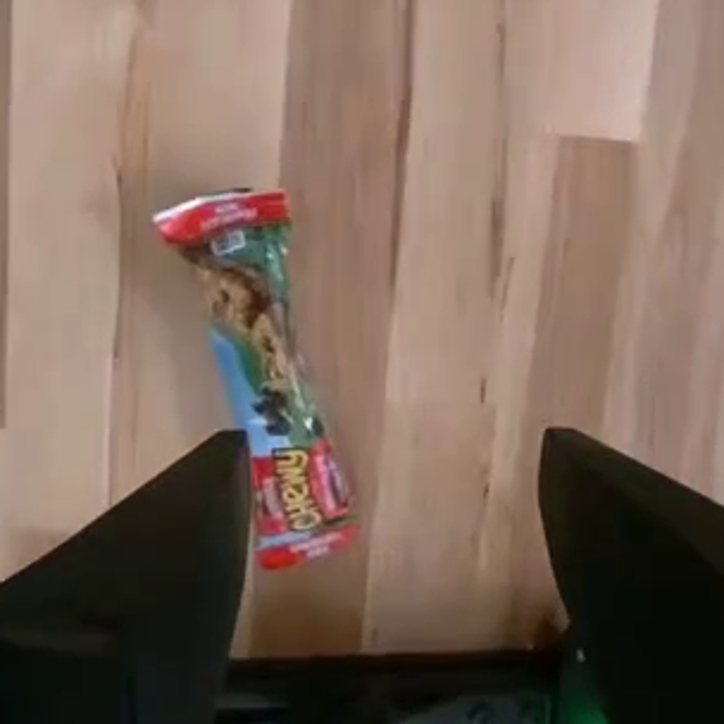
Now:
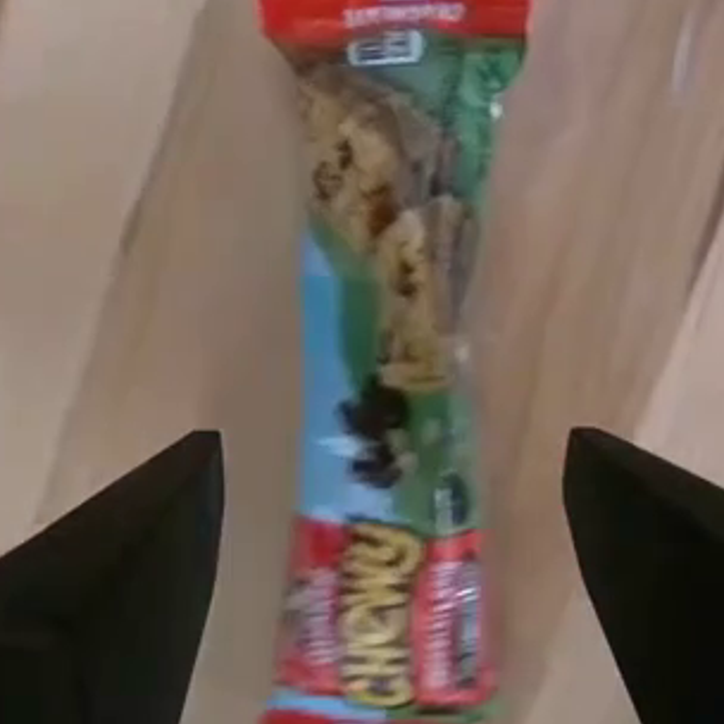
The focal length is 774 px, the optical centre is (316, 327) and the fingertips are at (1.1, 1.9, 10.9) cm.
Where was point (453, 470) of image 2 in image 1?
[312, 416]
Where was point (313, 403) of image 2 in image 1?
[240, 406]
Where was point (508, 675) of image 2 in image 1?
[360, 495]
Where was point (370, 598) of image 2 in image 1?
[291, 482]
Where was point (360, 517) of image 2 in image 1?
[276, 449]
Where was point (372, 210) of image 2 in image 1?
[245, 317]
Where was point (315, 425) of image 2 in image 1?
[245, 415]
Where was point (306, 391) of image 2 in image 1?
[235, 402]
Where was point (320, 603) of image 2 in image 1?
[270, 492]
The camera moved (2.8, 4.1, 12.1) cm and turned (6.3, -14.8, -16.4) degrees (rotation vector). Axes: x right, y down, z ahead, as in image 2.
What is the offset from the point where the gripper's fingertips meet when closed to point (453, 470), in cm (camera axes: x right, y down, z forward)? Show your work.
Same point in image 1: (312, 416)
Lens distortion: small
With the camera's turn undone = (312, 416) rotated by (-6.3, 14.8, 16.4) degrees = (476, 531)
Shift in y = 531 - 470 = 61 px
Pixels from centre = 531 - 327 = 204 px
Depth = (focal length × move down - pixels from centre × move ahead) / shift = (774 × 4.1 - 204 × 12.1) / 61 = (3173.4 - 2468.4) / 61 = 705 / 61 = 11.6 cm
Right of the camera = (x - centre x) × depth / focal length = (453 - 316) × 11.6 / 774 = 2.1 cm
Down from the camera = (y - centre y) × depth / focal length = (470 - 327) × 11.6 / 774 = 2.1 cm
From the fingertips = (right, down, depth) - fingertips = (2.1, 2.1, 11.6) - (1.1, 1.9, 10.9) = (1.0, 0.2, 0.7) cm
Between the fingers? yes
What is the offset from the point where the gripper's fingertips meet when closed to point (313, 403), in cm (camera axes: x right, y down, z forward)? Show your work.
Same point in image 1: (240, 406)
Lens distortion: small
With the camera's turn undone = (240, 406) rotated by (-6.3, 14.8, 16.4) degrees = (407, 497)
Shift in x = 407 - 313 = 94 px
Pixels from centre = 407 - 316 = 91 px
Depth = (focal length × move right - pixels from centre × move ahead) / shift = (774 × 2.8 - 91 × 12.1) / 94 = (2167.2 - 1101.1) / 94 = 1066.1 / 94 = 11.3 cm
Right of the camera = (x - centre x) × depth / focal length = (313 - 316) × 11.3 / 774 = 0.0 cm
Down from the camera = (y - centre y) × depth / focal length = (403 - 327) × 11.3 / 774 = 1.1 cm
From the fingertips = (right, down, depth) - fingertips = (0.0, 1.1, 11.3) - (1.1, 1.9, 10.9) = (-1.1, -0.8, 0.4) cm
Between the fingers? maybe
